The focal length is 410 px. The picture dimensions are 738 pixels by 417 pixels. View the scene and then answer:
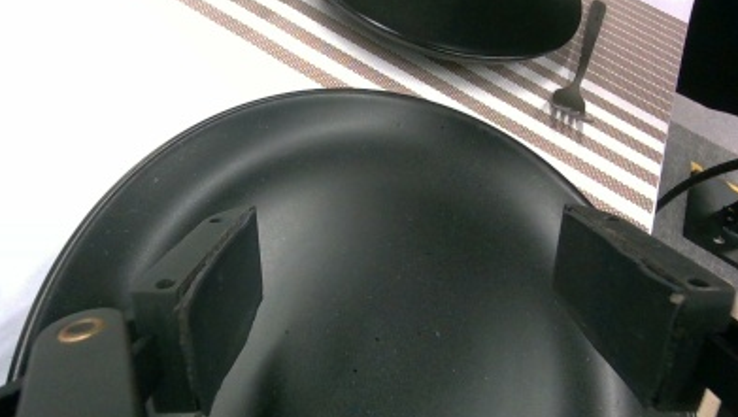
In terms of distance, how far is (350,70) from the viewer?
0.243 m

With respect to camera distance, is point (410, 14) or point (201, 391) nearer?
point (201, 391)

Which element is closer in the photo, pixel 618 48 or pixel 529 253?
pixel 529 253

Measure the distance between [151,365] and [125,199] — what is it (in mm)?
95

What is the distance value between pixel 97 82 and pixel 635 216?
297 mm

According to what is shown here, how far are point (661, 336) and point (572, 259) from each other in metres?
0.026

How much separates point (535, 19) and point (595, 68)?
0.192ft

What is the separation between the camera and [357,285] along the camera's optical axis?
6.28 inches

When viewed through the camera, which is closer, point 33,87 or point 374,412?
point 374,412

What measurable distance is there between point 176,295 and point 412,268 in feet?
0.377

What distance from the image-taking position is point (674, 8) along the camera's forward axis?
37.5 cm

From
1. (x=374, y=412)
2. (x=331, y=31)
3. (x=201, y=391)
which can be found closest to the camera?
(x=201, y=391)

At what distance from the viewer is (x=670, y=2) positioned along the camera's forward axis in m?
0.379

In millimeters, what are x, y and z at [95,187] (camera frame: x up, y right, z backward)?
(9, -117, -173)

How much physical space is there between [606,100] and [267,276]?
0.261 m

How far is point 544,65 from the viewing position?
0.288m

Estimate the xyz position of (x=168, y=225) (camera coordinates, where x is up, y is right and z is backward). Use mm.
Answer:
(-6, -72, -147)

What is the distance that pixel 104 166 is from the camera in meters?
0.179

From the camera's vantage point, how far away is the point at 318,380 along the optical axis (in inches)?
5.50

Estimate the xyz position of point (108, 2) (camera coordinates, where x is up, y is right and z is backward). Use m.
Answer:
(0.117, -0.148, -0.229)

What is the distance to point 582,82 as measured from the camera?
28.7 cm

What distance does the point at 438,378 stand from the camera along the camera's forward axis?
14.8cm

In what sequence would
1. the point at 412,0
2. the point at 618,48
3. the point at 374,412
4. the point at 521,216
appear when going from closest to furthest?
the point at 374,412 → the point at 521,216 → the point at 412,0 → the point at 618,48
